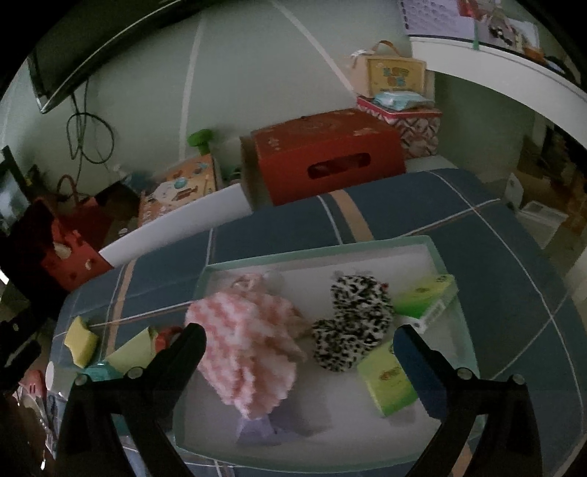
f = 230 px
From where the picture was taken, pixel 186,345 is about 8.3 centimetres away.
The range from the camera to pixel 420,228 is 27.4 centimetres.
The front-to-back separation from pixel 471,364 back to pixel 146,139 is 35.0 centimetres.
Between pixel 135,201 and pixel 485,276, the more distant from the lens is pixel 135,201.
